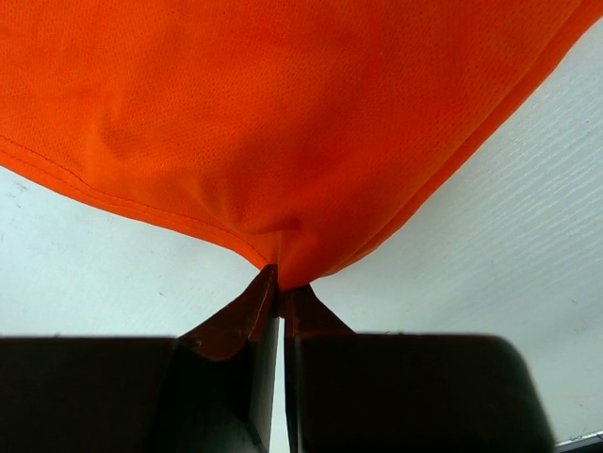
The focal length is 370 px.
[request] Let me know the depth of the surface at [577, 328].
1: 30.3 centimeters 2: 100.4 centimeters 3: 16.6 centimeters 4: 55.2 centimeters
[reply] 3
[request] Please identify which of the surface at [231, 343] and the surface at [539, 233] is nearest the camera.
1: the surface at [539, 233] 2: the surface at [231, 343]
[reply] 2
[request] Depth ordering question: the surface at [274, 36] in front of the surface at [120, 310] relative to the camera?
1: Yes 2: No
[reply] 1
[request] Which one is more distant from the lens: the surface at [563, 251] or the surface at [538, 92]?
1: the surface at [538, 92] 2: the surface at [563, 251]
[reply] 2
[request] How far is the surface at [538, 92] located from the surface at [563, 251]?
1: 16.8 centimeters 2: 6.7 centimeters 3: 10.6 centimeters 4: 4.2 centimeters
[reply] 2
